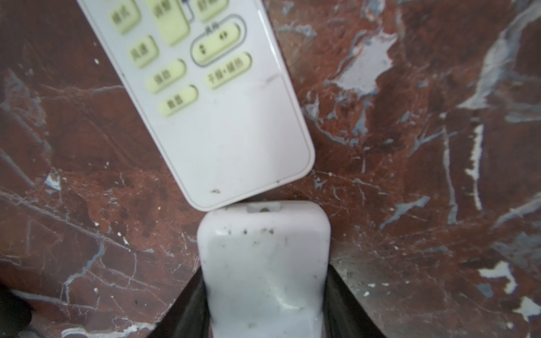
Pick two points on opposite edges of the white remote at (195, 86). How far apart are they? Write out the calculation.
Actual span ≈ 6.5 cm
Endpoints: (136, 108), (281, 55)
Span in pixels = √((281 − 136)² + (108 − 55)²) = 154 px
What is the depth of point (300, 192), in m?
0.086
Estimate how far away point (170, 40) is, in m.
0.070
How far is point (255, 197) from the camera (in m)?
0.090
